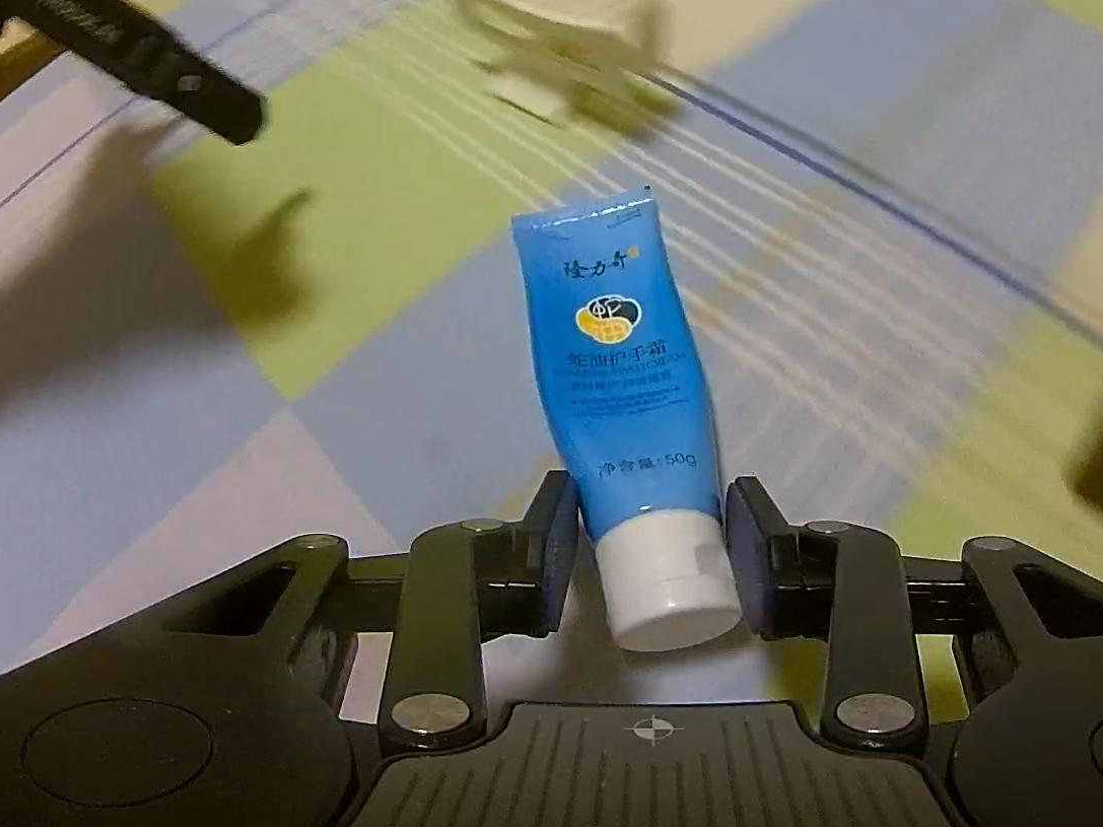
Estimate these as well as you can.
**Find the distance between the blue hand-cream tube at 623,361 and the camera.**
Close to 0.157 meters.

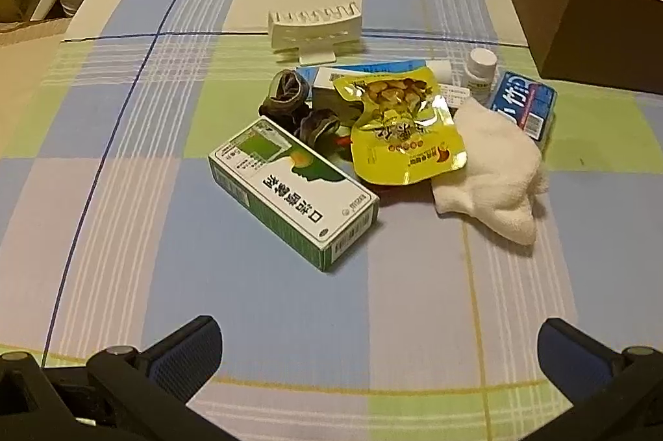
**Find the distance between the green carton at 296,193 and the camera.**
Close to 0.317 meters.

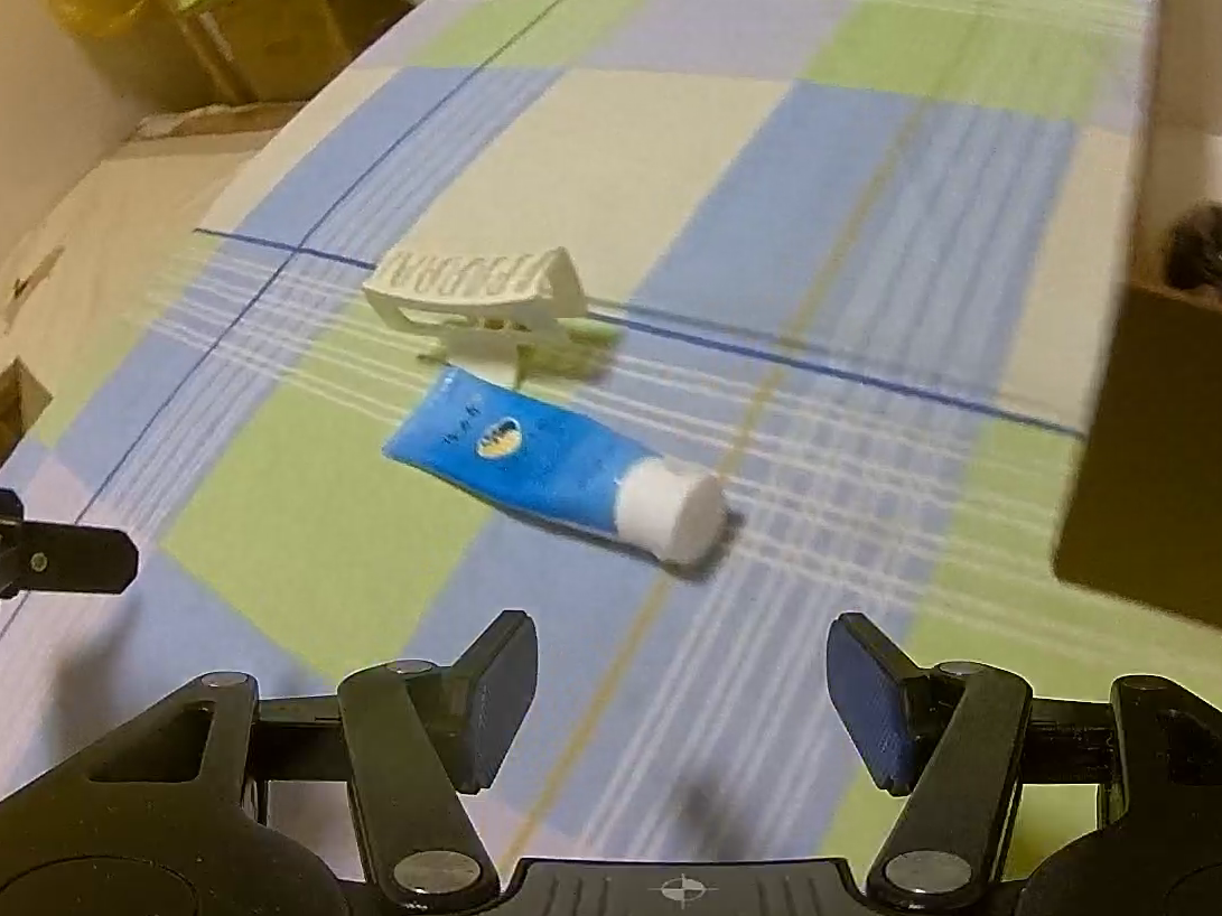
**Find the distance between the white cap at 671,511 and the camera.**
Close to 0.238 meters.

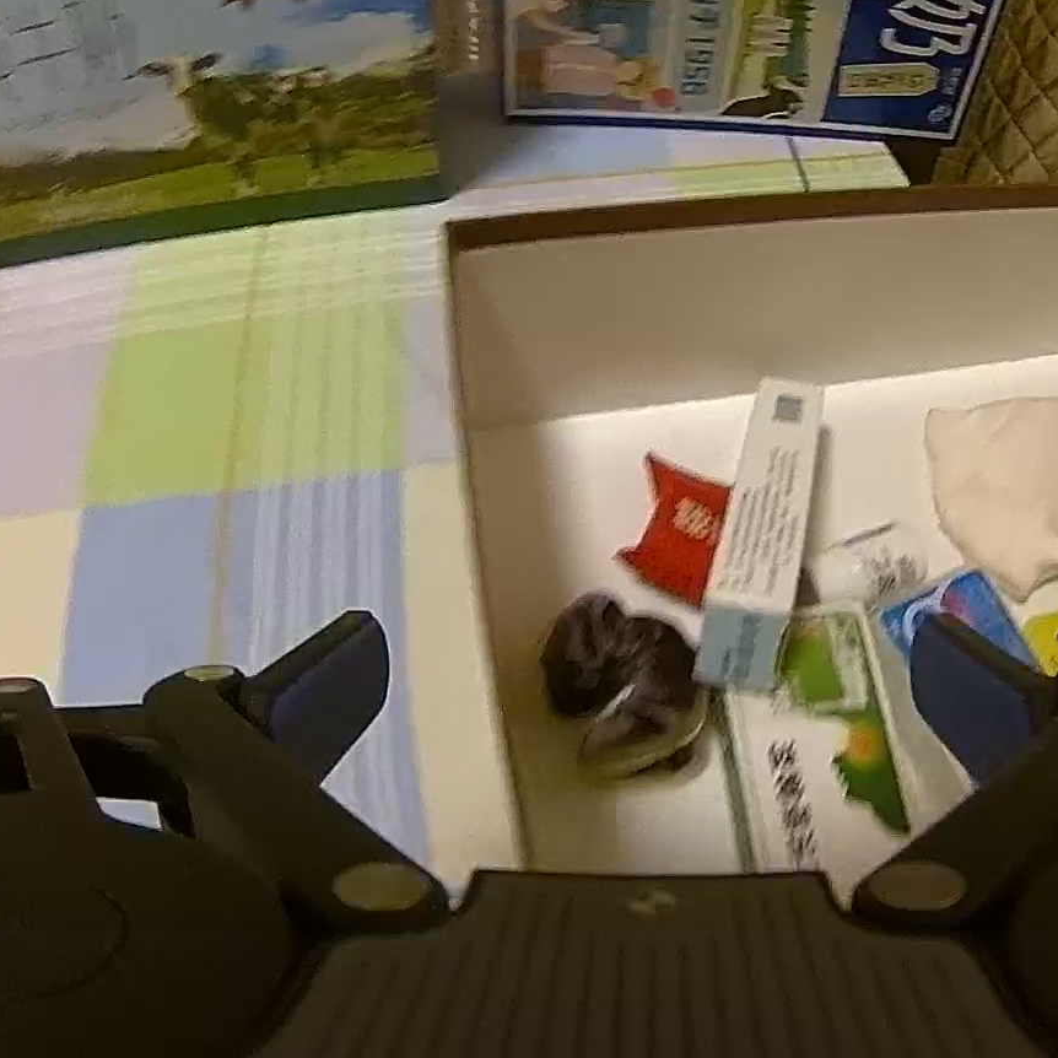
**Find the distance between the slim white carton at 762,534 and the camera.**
Close to 0.287 meters.

